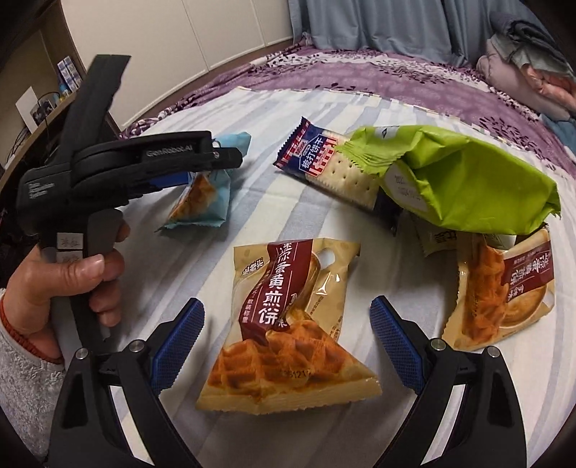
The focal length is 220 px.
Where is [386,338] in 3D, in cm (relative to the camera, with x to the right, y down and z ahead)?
(4.7, 4.8, 9.0)

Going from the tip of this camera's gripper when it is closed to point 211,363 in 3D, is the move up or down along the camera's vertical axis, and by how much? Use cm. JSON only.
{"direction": "down", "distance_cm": 3.9}

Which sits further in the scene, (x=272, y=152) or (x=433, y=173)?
(x=272, y=152)

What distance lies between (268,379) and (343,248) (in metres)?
0.079

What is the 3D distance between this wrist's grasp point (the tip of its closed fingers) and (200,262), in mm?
73

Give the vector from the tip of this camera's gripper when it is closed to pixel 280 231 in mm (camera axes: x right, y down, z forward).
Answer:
(-6, -41, 31)

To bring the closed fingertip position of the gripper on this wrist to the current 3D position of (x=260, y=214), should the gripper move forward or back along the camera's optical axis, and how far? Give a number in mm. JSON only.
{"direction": "forward", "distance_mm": 44}

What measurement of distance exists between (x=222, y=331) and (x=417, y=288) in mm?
122

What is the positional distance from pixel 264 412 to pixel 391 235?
129 millimetres

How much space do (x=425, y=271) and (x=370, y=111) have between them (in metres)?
0.283

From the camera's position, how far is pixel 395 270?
125 mm

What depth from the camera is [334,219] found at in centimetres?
15.7

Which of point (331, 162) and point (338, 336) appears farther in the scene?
point (331, 162)

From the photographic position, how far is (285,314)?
0.097 m

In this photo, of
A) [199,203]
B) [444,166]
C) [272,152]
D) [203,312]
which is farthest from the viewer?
[272,152]

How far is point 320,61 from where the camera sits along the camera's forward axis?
755 mm

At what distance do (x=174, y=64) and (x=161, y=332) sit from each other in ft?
2.925

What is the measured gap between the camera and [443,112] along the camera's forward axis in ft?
1.299

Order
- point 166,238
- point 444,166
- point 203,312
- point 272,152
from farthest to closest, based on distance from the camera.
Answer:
point 272,152, point 166,238, point 203,312, point 444,166

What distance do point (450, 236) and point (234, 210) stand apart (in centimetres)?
16.5

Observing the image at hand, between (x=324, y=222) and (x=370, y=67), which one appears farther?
(x=370, y=67)

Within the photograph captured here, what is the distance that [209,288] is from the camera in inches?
5.60

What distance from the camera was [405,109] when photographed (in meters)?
0.399

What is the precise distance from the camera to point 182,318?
9.1 centimetres

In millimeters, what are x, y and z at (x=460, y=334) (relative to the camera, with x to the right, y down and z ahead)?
(94, 53, 84)

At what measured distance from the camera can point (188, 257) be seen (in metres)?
0.161

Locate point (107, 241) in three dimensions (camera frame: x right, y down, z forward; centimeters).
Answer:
(-11.3, 0.2, 10.5)
